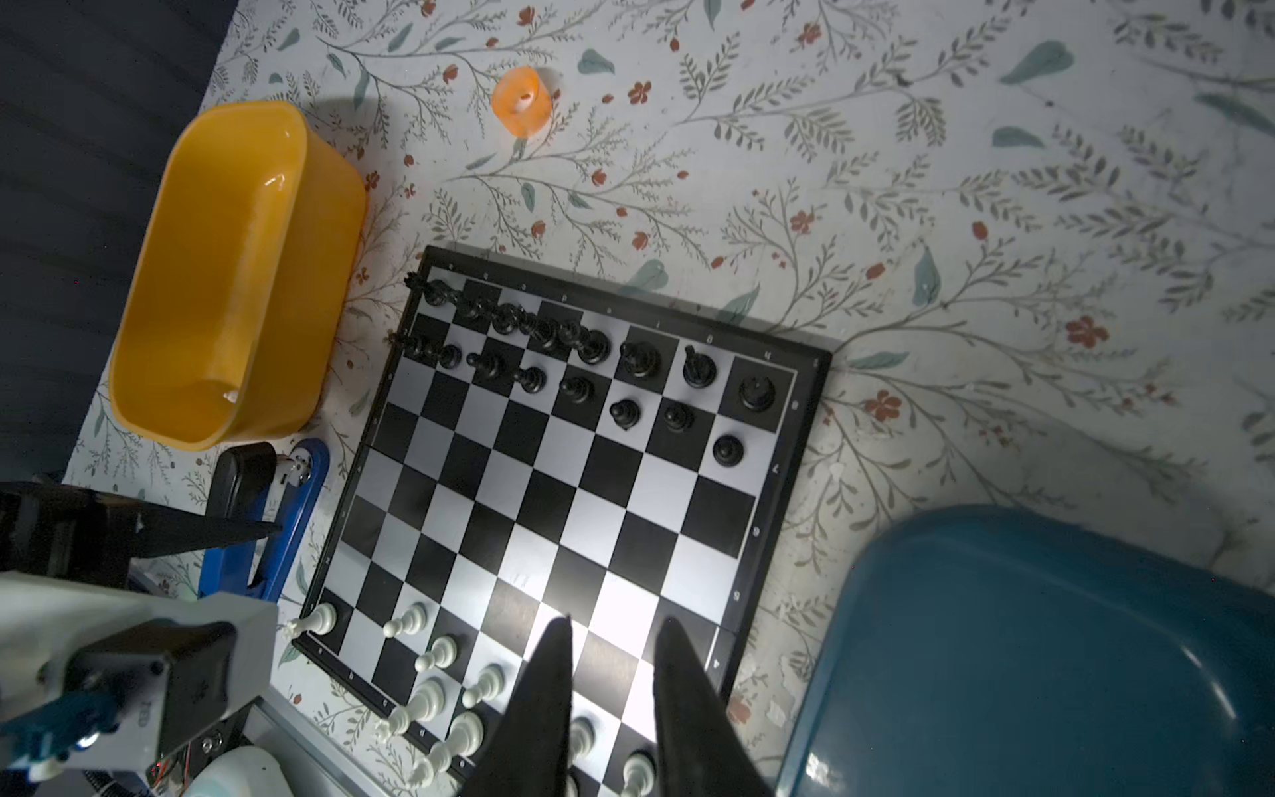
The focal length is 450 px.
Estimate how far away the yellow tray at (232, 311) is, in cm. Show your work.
Actual size: about 17.1 cm
Edge pixels: (141, 251), (341, 304)
Size in the image = sqrt((341 - 141)^2 + (304 - 251)^2) = 207 px
Distance = focal length * actual size / size in the image = 450 * 17.1 / 207 = 37.2 cm
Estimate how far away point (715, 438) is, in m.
0.240
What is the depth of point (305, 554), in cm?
34.4
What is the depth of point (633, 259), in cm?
28.9
